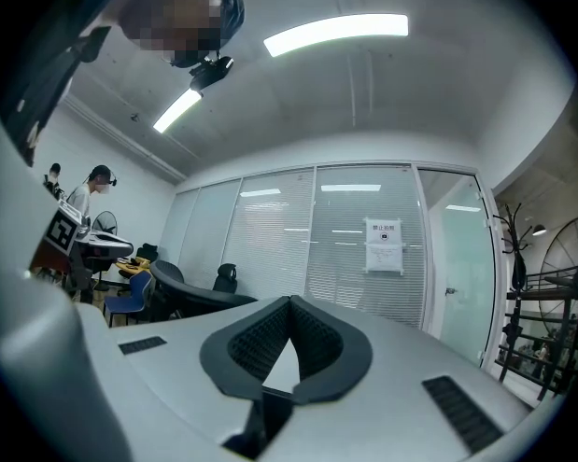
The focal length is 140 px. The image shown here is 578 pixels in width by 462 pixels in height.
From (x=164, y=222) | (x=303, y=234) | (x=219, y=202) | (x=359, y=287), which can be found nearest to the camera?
(x=359, y=287)

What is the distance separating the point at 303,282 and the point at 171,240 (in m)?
2.503

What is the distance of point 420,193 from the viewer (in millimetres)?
1030

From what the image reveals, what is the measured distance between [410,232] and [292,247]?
43.23 inches

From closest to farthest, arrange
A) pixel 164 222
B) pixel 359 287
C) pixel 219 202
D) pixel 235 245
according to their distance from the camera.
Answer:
pixel 359 287
pixel 235 245
pixel 219 202
pixel 164 222

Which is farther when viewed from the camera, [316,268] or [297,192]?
[297,192]

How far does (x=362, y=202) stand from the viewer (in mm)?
1229

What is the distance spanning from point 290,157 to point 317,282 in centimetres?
150.4

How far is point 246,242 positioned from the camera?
61.59 inches

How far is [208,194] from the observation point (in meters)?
2.069

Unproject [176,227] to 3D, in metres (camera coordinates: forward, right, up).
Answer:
(2.199, -2.045, 0.069)

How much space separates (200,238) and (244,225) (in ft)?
2.625

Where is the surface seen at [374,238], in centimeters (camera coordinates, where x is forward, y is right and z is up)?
(111.2, 74.7, -6.5)

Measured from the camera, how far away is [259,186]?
5.670ft

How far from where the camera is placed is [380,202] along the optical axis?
3.831ft

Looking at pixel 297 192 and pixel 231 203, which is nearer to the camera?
pixel 297 192

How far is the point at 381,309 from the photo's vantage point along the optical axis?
3.092ft

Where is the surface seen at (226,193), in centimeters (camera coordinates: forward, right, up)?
(191.3, -90.4, 53.9)

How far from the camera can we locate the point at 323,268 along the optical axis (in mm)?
1207

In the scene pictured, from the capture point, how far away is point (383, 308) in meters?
0.940

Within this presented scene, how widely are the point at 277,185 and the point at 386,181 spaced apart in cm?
118.0

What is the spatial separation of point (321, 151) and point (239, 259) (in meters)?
1.593

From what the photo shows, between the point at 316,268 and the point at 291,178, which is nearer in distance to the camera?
the point at 316,268
